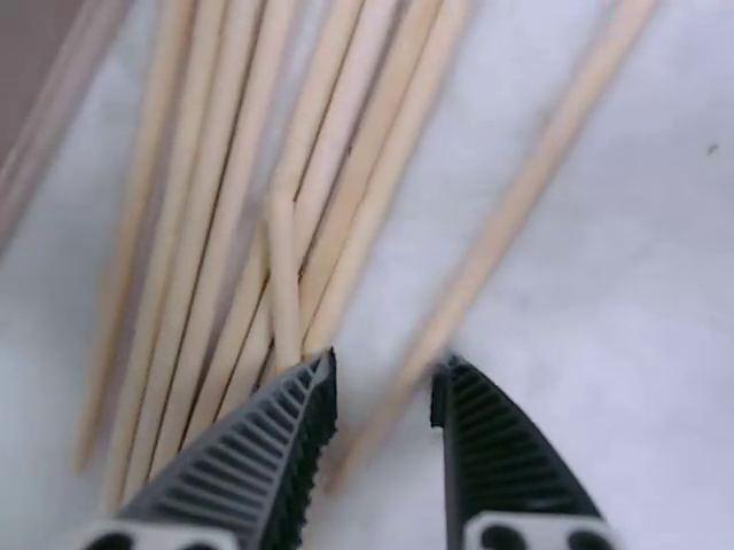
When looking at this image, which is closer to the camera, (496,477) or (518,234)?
(496,477)

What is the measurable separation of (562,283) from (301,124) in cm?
6.6

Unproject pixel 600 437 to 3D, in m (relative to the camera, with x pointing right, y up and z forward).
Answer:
(0.057, -0.039, 0.127)

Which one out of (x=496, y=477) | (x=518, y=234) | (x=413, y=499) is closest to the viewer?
(x=496, y=477)

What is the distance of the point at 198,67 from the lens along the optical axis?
0.103 metres

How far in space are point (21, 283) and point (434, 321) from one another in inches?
3.77

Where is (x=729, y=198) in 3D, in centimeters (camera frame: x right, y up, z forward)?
(7.3, 1.6, 10.5)

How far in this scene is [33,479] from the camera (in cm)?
14.0

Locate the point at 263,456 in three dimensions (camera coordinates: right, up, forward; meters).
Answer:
(-0.018, -0.032, 0.094)

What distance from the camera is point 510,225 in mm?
109

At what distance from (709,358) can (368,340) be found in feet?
0.254

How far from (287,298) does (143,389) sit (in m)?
0.046

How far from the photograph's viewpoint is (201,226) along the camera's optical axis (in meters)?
0.113

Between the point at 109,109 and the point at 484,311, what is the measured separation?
0.298ft

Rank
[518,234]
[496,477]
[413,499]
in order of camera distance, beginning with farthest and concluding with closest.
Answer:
[413,499]
[518,234]
[496,477]

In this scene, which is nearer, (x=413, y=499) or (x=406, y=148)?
(x=406, y=148)

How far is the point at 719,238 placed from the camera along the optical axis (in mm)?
107

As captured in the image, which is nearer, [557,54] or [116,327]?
[557,54]

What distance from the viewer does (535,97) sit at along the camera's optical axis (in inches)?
4.03

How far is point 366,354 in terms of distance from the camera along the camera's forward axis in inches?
4.93

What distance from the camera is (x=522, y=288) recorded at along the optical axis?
0.115 m

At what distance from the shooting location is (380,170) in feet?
0.353
